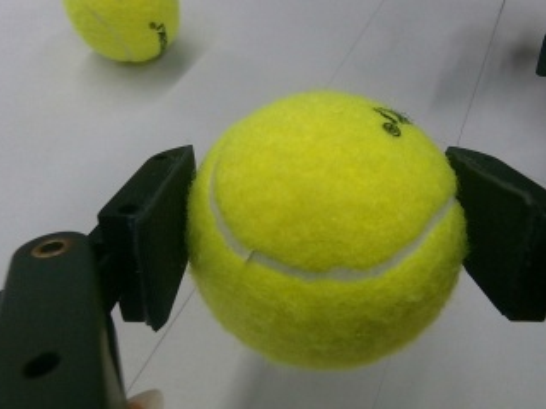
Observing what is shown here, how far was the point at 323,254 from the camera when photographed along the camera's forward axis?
0.191ft

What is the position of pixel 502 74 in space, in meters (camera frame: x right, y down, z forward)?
(0.169, -0.096, 0.261)

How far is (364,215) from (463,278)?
0.147 meters

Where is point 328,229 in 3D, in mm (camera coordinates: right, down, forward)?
(9, 4, 58)

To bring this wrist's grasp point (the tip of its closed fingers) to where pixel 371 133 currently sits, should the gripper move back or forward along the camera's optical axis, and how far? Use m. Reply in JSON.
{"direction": "back", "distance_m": 0.043}

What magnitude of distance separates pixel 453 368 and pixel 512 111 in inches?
7.11

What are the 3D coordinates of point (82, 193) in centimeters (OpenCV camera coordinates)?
(-10.0, -0.6, 20.1)

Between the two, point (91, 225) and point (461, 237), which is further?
point (91, 225)

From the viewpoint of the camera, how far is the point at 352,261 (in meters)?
0.058

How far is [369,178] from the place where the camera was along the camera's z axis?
6.0 centimetres

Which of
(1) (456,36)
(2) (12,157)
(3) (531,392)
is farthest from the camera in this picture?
(1) (456,36)

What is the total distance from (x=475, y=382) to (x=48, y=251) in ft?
0.544

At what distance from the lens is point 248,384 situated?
152 millimetres

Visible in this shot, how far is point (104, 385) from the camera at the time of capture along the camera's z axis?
0.048 metres

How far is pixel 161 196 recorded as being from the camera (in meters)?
0.081

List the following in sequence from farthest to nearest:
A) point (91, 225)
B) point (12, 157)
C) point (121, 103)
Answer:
point (121, 103)
point (12, 157)
point (91, 225)

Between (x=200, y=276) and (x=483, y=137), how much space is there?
8.71 inches

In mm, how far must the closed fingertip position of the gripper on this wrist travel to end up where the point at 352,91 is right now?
163

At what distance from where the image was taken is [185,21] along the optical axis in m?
0.285

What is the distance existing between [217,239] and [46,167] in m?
0.185

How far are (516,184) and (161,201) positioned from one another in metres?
0.076

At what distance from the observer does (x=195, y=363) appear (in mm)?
157

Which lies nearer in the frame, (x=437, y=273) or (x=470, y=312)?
(x=437, y=273)

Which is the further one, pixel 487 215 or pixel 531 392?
pixel 531 392

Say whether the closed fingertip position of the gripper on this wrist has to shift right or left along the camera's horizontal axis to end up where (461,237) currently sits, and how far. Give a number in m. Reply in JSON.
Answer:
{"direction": "right", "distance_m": 0.026}

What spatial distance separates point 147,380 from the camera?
0.153 meters

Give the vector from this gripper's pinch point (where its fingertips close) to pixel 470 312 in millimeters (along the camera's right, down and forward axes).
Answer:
(82, 56, 61)
